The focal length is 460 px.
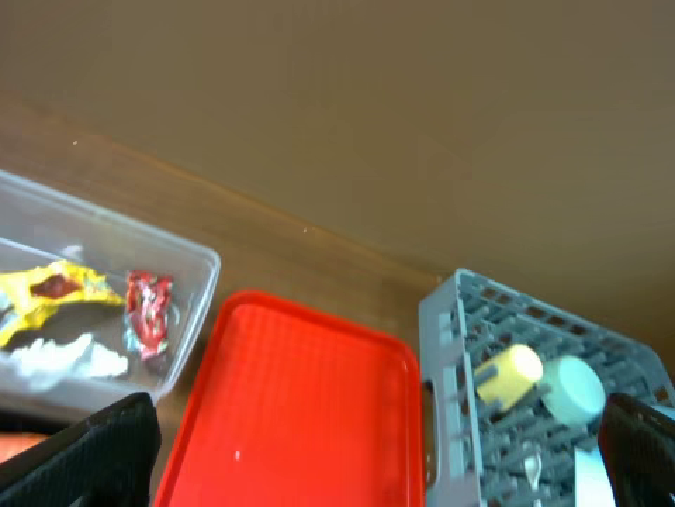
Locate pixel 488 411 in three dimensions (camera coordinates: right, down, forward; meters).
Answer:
(0.225, 0.235, 0.655)

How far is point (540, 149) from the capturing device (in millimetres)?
642

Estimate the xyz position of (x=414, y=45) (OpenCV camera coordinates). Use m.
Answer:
(0.097, -0.261, 0.566)

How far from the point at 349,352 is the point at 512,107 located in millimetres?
410

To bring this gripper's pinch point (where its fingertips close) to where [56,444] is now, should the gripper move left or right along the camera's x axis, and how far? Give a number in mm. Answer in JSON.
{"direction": "left", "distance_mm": 52}

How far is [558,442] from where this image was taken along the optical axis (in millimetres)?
656

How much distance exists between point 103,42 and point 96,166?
17.0 cm

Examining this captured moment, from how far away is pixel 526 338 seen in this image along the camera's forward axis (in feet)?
2.476

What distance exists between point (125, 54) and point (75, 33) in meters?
0.062

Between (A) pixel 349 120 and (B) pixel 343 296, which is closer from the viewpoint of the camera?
(A) pixel 349 120

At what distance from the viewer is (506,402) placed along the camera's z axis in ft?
2.094

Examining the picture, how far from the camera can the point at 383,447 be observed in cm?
58.0

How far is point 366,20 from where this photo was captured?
1.816 ft

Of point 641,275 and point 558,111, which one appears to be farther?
point 641,275

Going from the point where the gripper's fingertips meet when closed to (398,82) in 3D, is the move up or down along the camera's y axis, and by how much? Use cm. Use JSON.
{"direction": "up", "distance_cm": 26.2}

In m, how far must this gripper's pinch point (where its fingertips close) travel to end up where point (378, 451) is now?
0.528

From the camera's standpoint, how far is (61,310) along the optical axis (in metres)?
0.534

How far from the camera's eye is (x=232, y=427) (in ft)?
1.719

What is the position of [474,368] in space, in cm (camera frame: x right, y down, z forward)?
(21.0, 17.5, 67.7)

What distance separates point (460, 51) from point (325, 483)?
21.50 inches

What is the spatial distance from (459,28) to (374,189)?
0.268m

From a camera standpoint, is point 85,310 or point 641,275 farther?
point 641,275

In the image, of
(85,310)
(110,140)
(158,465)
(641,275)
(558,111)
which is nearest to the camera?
(158,465)

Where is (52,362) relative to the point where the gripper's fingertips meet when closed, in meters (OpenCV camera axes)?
(-0.292, 0.076, 0.390)

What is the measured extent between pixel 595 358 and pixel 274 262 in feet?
2.005

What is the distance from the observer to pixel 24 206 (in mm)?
523

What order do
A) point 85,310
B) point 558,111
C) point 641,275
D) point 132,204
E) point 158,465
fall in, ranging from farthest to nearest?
point 641,275
point 132,204
point 558,111
point 85,310
point 158,465
